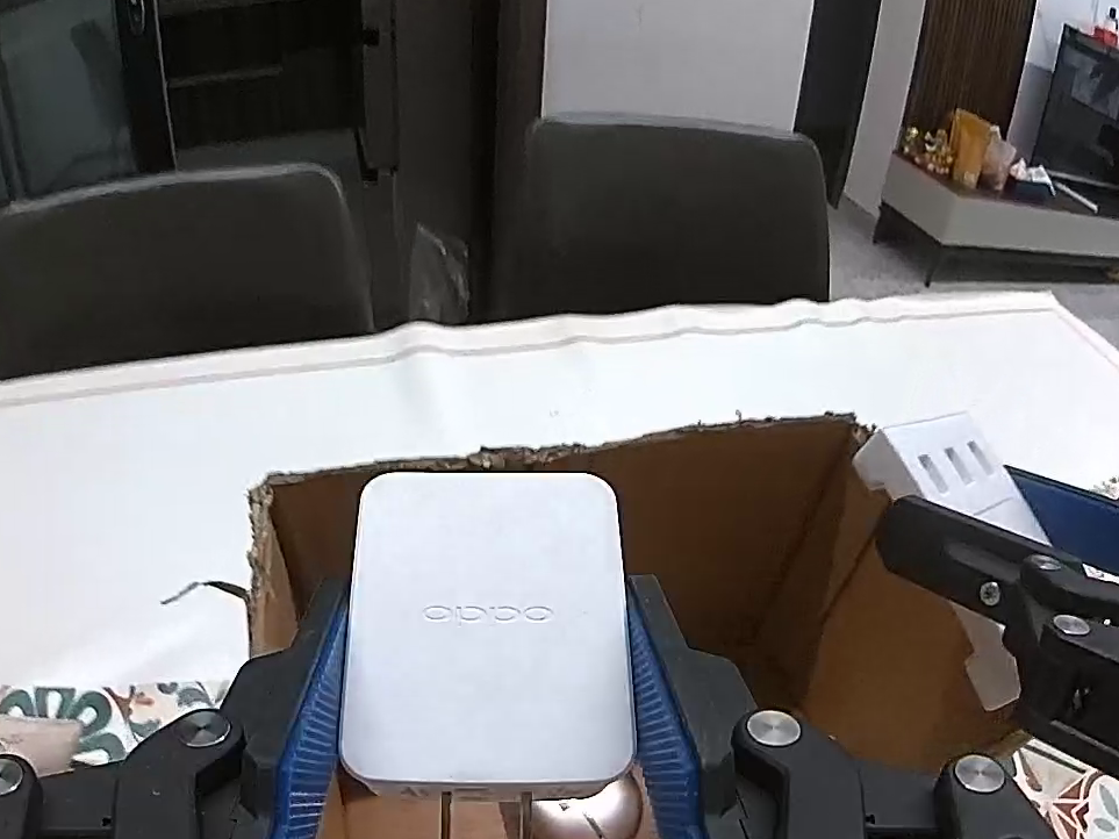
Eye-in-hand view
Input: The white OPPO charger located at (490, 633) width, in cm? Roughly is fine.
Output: ~4 centimeters.
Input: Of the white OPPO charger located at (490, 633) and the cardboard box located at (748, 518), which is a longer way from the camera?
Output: The cardboard box.
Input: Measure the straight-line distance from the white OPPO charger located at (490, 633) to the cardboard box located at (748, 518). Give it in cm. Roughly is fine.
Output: ~21 centimeters.
